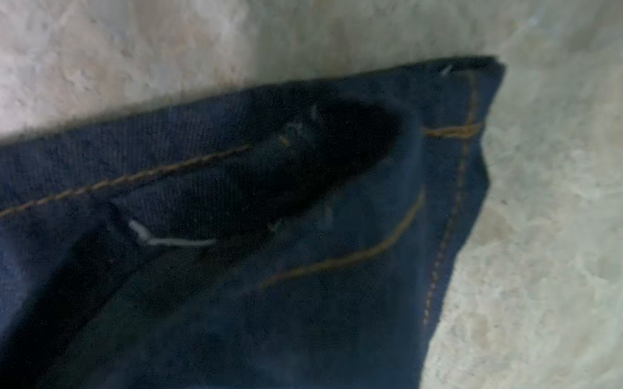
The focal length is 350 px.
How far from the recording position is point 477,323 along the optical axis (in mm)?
164

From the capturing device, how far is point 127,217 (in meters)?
0.079

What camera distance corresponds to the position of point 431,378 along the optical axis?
17.3cm

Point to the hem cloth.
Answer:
[283, 234]

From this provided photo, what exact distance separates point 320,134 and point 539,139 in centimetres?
7.4

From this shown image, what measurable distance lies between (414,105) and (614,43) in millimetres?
62

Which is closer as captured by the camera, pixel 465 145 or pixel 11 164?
pixel 11 164

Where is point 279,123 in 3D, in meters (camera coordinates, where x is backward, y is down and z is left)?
(-0.085, -0.015, 0.008)

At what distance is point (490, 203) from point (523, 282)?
5.1cm

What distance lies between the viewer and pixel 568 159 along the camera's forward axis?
134mm

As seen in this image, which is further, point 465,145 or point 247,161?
point 465,145

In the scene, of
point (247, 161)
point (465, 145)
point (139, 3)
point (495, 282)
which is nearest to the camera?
point (139, 3)

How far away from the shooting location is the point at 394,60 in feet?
0.300

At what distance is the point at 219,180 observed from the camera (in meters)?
0.084

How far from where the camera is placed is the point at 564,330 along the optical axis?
19.6 centimetres

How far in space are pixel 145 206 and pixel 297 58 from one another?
0.048 meters

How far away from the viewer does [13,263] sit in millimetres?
71

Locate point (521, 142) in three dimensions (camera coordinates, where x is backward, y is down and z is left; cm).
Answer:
(-12.2, -1.4, -6.0)
